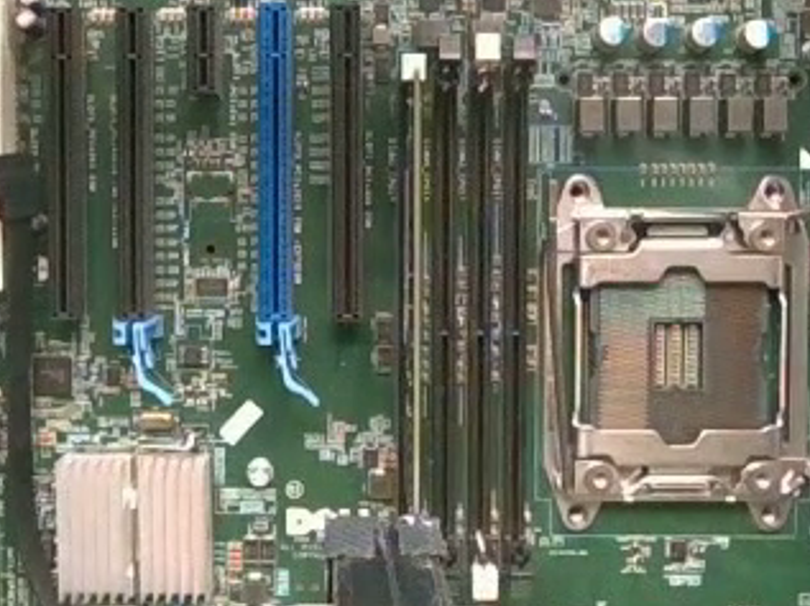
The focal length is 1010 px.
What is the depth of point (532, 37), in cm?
27.4
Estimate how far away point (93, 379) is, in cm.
29.9
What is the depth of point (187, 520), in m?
0.29
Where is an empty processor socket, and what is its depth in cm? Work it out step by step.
Location: (675, 341)
Edges: (677, 210), (677, 502)
Size in the image = 502 - 210 = 292 px
True size ≈ 8.4 cm
Depth = focal length × true size / size in the image = 1010 × 8.4 / 292 = 29.1 cm
